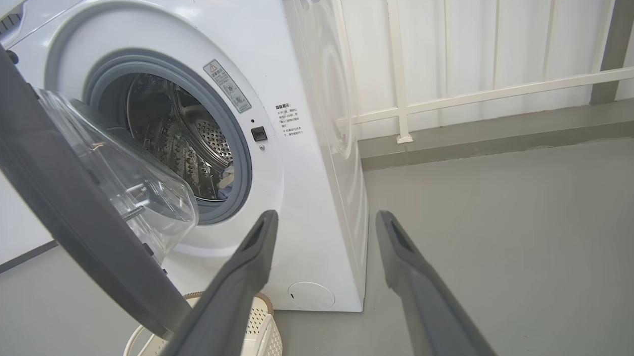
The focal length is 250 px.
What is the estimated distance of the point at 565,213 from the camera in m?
0.629

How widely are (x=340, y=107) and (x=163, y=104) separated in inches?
19.39

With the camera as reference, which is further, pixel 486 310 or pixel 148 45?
pixel 486 310

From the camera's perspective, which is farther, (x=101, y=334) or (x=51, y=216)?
(x=101, y=334)

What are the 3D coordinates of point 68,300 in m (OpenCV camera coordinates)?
(-0.875, 0.433, 0.830)

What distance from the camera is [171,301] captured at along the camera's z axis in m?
0.236

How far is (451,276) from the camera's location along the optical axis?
56.6 centimetres

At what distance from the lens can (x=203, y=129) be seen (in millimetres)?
738

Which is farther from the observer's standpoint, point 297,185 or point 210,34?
point 297,185

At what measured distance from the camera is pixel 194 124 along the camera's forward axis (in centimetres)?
73.4

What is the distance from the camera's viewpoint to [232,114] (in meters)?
0.377

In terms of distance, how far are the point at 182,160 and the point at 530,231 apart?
945 mm

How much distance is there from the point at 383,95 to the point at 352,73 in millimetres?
166

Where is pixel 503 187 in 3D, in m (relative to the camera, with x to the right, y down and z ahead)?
(0.603, 0.030, 0.790)

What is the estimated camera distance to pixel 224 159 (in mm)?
751

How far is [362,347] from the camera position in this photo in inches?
19.13

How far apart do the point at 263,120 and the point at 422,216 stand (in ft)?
2.006

